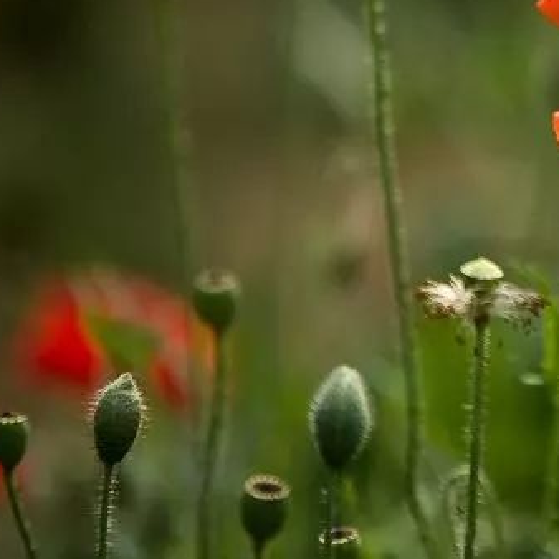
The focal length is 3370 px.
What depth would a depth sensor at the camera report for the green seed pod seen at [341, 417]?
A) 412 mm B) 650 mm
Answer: B) 650 mm
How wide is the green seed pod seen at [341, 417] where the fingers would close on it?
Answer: 12 mm
